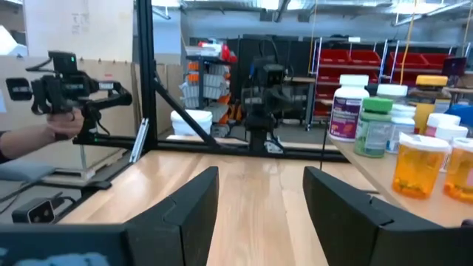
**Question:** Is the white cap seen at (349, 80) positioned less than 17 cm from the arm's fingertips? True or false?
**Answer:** false

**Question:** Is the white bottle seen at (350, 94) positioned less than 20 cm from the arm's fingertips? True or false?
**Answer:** false

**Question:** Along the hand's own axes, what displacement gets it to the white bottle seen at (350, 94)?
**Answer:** 20.3 cm right, 3.3 cm down, 35.3 cm forward

